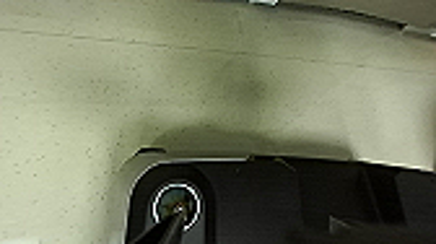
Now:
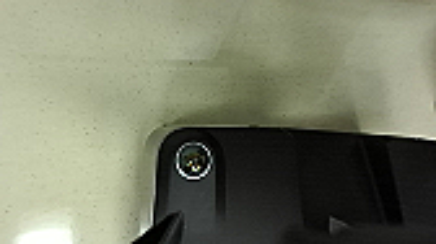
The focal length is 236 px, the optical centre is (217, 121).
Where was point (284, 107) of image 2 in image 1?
[275, 127]
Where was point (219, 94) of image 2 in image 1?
[205, 112]
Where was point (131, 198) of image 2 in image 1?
[97, 236]
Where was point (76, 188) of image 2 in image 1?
[27, 225]
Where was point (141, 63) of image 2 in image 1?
[117, 75]
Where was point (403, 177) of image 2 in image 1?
[416, 217]
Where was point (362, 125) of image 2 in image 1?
[354, 148]
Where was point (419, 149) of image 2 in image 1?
[429, 183]
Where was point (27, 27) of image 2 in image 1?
out of view
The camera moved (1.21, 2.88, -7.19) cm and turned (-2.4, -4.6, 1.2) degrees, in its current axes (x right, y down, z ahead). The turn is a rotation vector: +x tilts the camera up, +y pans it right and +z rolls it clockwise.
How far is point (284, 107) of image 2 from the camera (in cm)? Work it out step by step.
Match in image 1: (275, 127)
Lens distortion: small
With the camera's turn undone = (275, 127) rotated by (2.4, 4.6, -1.2) degrees = (296, 116)
Parallax in x = 296 - 284 = 12 px
Pixels from centre = 296 - 217 = 79 px
Depth = (focal length * move right - pixels from centre * move ahead) / parallax = (236 * 1.21 - 79 * (-7.19)) / 12 = (285.56 - (-568.01)) / 12 = 853.57 / 12 = 71.1 cm
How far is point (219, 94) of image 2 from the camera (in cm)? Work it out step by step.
Match in image 1: (205, 112)
Lens distortion: small
With the camera's turn undone = (205, 112) rotated by (2.4, 4.6, -1.2) degrees = (224, 102)
Parallax in y = 102 - 94 = 8 px, too small to triangulate
Depth ≈ 67.7 cm
